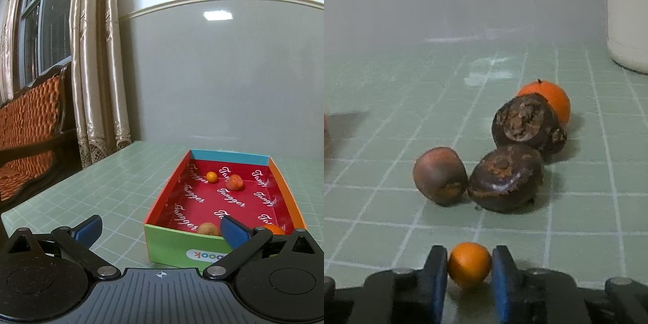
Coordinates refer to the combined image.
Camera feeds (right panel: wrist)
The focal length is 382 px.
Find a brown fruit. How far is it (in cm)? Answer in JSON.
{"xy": [441, 176], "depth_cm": 20.3}
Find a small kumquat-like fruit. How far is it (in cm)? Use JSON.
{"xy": [470, 263], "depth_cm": 13.0}
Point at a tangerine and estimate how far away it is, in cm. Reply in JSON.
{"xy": [552, 97], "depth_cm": 25.2}
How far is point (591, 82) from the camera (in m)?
0.353
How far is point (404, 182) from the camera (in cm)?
24.1
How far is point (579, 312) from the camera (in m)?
0.074
